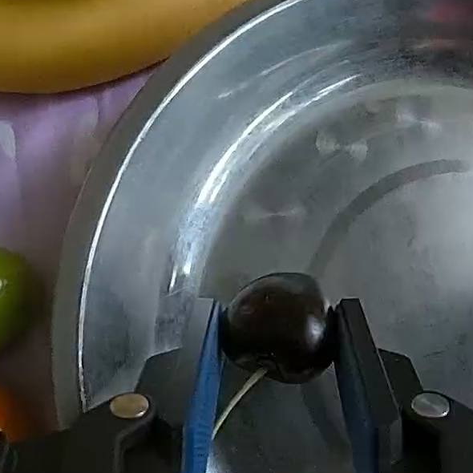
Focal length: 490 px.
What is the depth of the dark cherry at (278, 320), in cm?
11.9
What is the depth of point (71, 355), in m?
0.10
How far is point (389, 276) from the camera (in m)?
0.15
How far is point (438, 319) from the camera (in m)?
0.14
